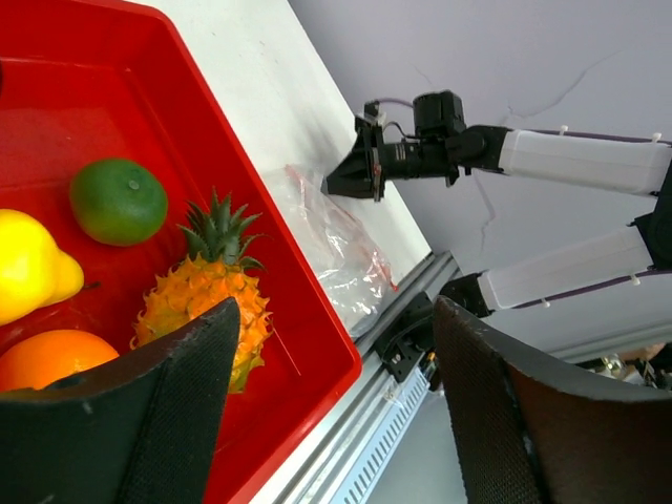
For this image, is the camera closer to the spot at pixel (384, 90) or not, when compared with the spot at pixel (191, 151)? Answer: no
Looking at this photo, is the spot at pixel (139, 301) or the spot at pixel (439, 45) farther from where the picture was taken? Answer: the spot at pixel (439, 45)
What's the camera depth reading for the spot at pixel (56, 394) in m? A rough figure will do. Answer: 0.06 m
depth from camera for the spot at pixel (41, 198)
(in m) A rough figure will do. Answer: 0.33 m
Quick one: depth of the spot at pixel (492, 424) in m? A rough figure will do. Answer: 0.09 m
